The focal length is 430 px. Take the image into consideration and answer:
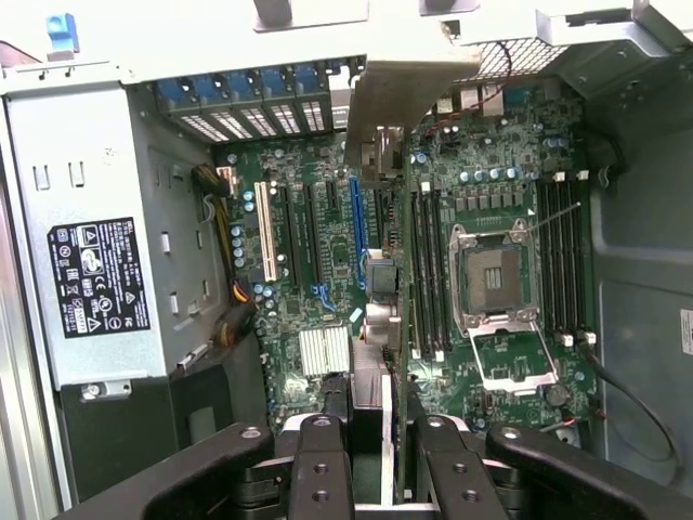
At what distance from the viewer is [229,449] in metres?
0.095

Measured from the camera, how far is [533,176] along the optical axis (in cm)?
37.2

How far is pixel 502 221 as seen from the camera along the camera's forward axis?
379 mm

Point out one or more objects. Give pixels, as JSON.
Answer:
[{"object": "gpu", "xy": [379, 283]}]

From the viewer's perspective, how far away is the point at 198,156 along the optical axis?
338 mm

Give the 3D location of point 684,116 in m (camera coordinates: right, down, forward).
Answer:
(0.213, -0.093, 0.264)

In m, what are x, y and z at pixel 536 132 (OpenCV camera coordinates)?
(0.168, -0.117, 0.373)

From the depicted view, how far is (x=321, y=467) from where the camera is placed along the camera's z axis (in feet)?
0.291

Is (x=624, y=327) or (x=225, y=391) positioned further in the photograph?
(x=624, y=327)

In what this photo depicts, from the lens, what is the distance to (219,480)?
0.302 feet

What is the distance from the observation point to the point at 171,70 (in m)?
0.226

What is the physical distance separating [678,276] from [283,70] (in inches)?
11.54

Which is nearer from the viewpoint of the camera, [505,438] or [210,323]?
[505,438]

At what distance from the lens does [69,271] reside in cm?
23.8

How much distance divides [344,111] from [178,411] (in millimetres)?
230

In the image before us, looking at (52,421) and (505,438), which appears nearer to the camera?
(505,438)

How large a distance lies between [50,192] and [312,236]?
7.80 inches

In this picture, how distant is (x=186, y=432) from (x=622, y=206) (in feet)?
1.189
